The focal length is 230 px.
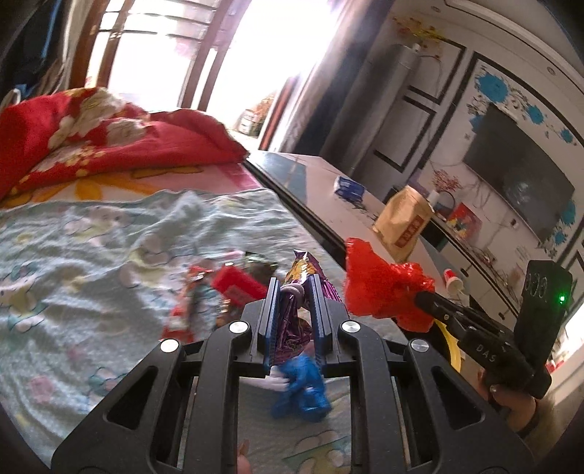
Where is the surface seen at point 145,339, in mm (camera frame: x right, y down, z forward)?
(-145, 105, 168)

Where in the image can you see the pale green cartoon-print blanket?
(91,255)

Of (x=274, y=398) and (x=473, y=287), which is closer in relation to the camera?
(x=274, y=398)

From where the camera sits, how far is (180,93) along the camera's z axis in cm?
121.0

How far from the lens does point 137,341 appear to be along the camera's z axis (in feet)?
0.531

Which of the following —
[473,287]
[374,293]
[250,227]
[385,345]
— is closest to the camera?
[385,345]

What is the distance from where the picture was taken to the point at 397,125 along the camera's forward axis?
2.067 m

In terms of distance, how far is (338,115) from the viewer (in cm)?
195.0

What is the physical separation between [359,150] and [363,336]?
232.1 cm

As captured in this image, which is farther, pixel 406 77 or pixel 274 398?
pixel 406 77

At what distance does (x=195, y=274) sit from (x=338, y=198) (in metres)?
0.894

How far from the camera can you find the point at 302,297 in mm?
115

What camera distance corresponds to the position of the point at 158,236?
0.252 meters

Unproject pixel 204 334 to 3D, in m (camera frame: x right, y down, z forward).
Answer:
(-0.091, 0.107, 0.204)

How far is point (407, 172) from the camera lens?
2.135 metres

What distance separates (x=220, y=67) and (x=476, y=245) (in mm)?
2750

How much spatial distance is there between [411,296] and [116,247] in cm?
34.9

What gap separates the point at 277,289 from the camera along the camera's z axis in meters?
0.108

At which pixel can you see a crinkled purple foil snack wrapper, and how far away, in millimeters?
[298, 321], 111 millimeters
